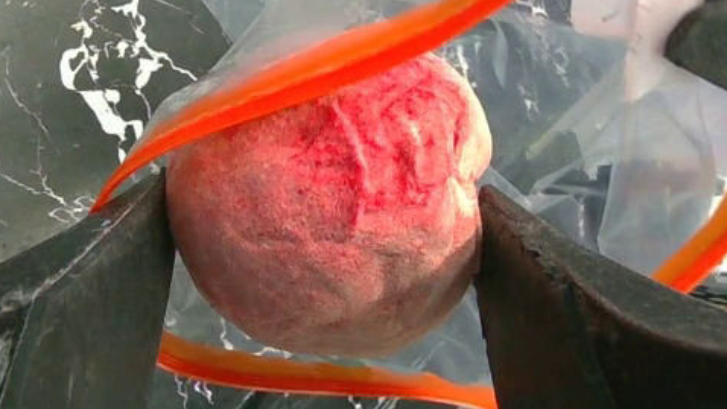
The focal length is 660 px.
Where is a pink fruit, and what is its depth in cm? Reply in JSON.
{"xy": [323, 198], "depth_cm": 10.9}
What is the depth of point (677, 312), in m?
0.076
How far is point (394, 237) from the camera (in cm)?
11.0
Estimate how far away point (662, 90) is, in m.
0.147
